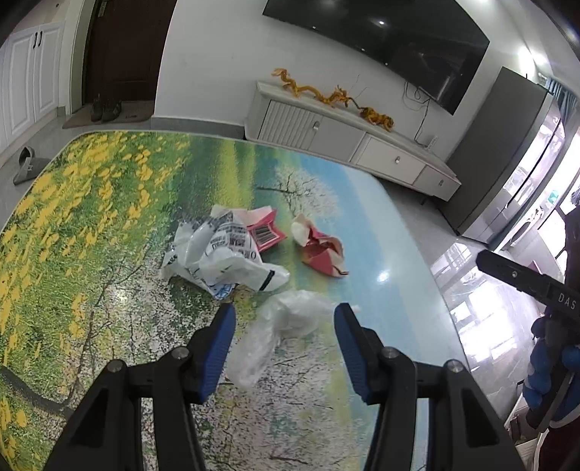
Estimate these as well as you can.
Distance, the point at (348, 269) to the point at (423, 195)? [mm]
1991 mm.
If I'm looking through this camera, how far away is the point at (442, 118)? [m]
1.450 m.
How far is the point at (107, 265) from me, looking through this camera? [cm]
15.1 cm.
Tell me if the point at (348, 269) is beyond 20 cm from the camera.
Yes.
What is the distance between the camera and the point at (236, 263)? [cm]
14.9 cm.
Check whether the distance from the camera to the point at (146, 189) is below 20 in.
Yes.
